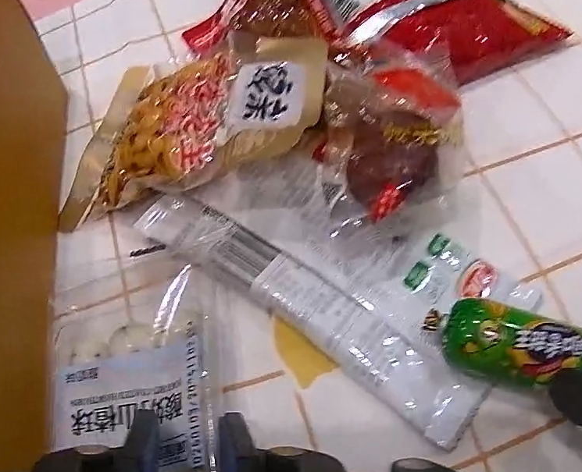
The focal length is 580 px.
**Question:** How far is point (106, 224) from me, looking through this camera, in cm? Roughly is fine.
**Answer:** 23 centimetres.

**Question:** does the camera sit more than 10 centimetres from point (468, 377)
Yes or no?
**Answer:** Yes.

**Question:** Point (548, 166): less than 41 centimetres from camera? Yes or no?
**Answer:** Yes.

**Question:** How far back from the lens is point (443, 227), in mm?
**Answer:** Approximately 212 millimetres.

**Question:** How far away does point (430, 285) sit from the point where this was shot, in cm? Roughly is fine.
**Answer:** Around 19 centimetres.

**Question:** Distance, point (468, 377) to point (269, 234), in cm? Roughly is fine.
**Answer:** About 8 centimetres apart.

